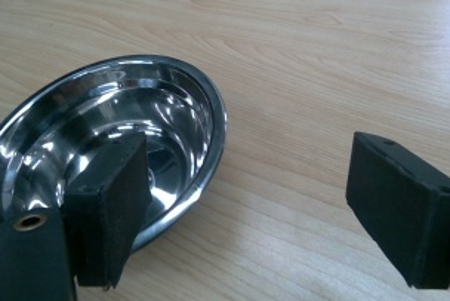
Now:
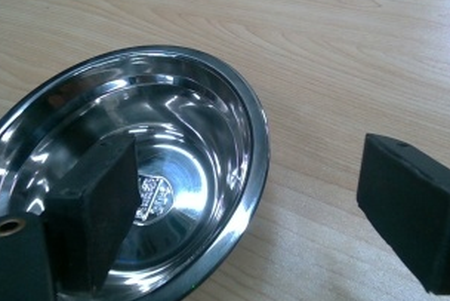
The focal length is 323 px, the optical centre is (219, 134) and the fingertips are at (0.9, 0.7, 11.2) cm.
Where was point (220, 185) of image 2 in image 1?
[189, 171]
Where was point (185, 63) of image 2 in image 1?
[167, 69]
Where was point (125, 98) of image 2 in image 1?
[115, 99]
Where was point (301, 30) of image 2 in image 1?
[271, 44]
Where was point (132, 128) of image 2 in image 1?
[120, 124]
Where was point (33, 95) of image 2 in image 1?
[37, 95]
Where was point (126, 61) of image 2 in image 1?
[118, 68]
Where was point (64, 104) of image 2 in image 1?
[63, 103]
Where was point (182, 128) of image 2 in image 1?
[162, 124]
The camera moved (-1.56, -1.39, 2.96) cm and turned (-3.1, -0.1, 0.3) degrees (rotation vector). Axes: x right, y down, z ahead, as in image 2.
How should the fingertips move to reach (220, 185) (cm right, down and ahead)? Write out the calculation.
Match in image 1: (189, 171)
Lens distortion: small
Without the rotation = (189, 171) rotated by (3.1, 0.1, -0.3) degrees = (190, 154)
Disparity in y = 154 - 185 = -31 px
Pixels from centre = 154 - 134 = 20 px
Depth = (focal length × move down - pixels from centre × move ahead) / disparity = (323 × (-1.39) - 20 × 2.96) / (-31) = (-448.97 - 59.2) / (-31) = -508.17 / (-31) = 16.4 cm
Right of the camera = (x - centre x) × depth / focal length = (220 - 219) × 16.4 / 323 = 0.1 cm
Down from the camera = (y - centre y) × depth / focal length = (185 - 134) × 16.4 / 323 = 2.6 cm
Offset = (right, down, depth) - fingertips = (0.1, 2.6, 16.4) - (0.9, 0.7, 11.2) = (-0.8, 1.9, 5.2) cm
Between the fingers? no
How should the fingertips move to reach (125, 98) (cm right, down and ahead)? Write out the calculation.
Match in image 1: (115, 99)
Lens distortion: small
Without the rotation = (115, 99) rotated by (3.1, 0.1, -0.3) degrees = (115, 82)
Disparity in y = 82 - 98 = -16 px
Pixels from centre = 82 - 134 = -52 px
Depth = (focal length × move down - pixels from centre × move ahead) / disparity = (323 × (-1.39) - (-52) × 2.96) / (-16) = (-448.97 - (-153.92)) / (-16) = -295.05 / (-16) = 18.4 cm
Right of the camera = (x - centre x) × depth / focal length = (125 - 219) × 18.4 / 323 = -5.4 cm
Down from the camera = (y - centre y) × depth / focal length = (98 - 134) × 18.4 / 323 = -2.1 cm
Offset = (right, down, depth) - fingertips = (-5.4, -2.1, 18.4) - (0.9, 0.7, 11.2) = (-6.3, -2.8, 7.2) cm
Between the fingers? no
